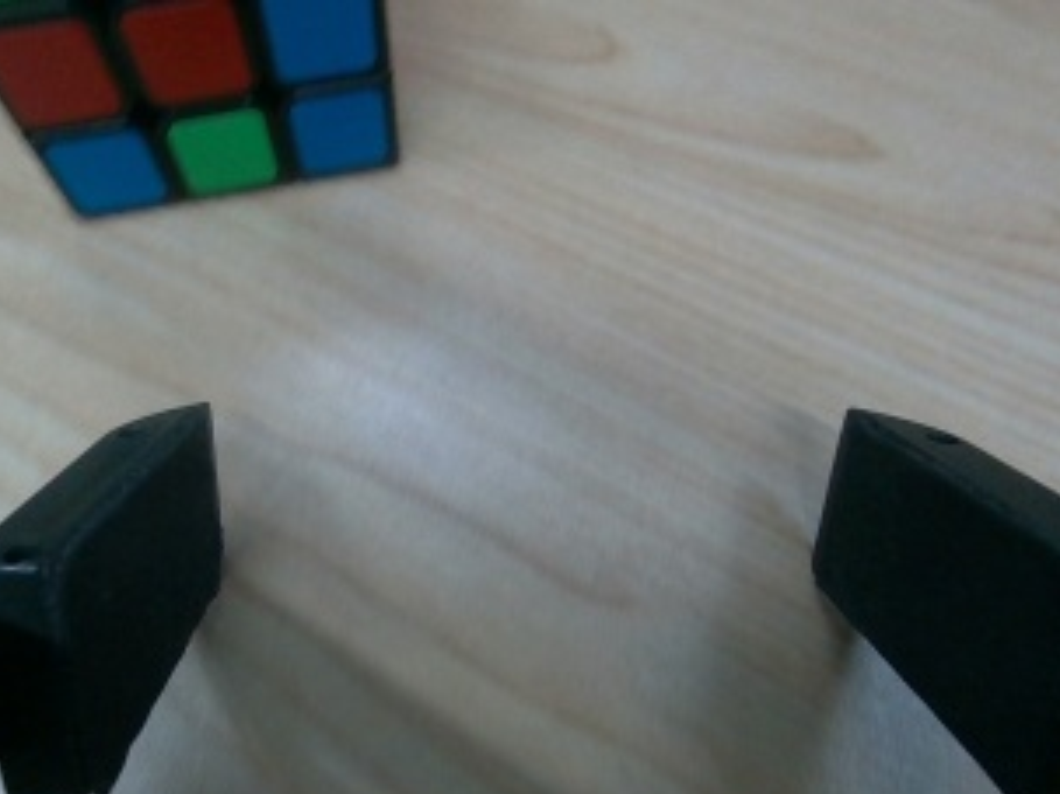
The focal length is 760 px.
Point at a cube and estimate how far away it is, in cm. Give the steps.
Pixel: (180, 99)
Edges: (5, 108), (393, 108)
Span in pixels = 393 - 5 = 388 px
Real span ~ 5.5 cm
Depth = focal length * real span / span in pixels = 760 * 5.5 / 388 = 10.8 cm
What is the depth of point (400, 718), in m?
0.092
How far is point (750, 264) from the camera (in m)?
0.122
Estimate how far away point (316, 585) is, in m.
0.099
